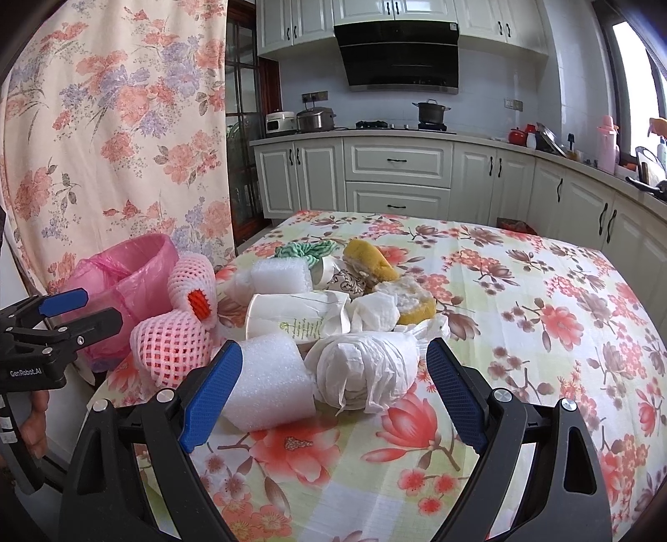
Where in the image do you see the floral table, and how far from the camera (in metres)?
(542, 317), 0.251 metres

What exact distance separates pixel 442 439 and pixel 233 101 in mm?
2446

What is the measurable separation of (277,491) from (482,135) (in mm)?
2325

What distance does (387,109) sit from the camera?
1796 mm

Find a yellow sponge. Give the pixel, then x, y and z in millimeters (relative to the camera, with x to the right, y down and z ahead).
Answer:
(369, 259), at (39, -19, 291)

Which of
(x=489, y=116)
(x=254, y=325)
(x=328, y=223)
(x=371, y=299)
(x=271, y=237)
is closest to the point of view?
(x=254, y=325)

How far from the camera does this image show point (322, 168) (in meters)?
1.759

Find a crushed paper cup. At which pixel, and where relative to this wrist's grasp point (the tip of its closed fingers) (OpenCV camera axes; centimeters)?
(292, 317), offset (-3.8, 0.0, 9.0)

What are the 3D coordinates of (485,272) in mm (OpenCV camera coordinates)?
(230, -5, 347)

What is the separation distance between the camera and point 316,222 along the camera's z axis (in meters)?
0.552

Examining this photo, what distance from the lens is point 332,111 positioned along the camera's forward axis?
1787 millimetres

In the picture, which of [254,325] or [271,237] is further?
[271,237]

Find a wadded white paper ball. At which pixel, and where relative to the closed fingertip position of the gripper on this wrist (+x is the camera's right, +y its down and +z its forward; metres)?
[367,371], offset (0.020, 0.026, 0.031)

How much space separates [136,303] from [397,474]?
1.156 ft

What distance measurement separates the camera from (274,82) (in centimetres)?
192.6

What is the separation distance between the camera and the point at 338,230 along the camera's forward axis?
1.666 ft

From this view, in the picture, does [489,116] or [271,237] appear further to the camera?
[489,116]

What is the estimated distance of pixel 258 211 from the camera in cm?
237.1

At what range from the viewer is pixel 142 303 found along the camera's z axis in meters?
0.276

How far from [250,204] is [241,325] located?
2.222m

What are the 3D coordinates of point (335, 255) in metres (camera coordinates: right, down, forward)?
(0.001, -0.033, 0.421)
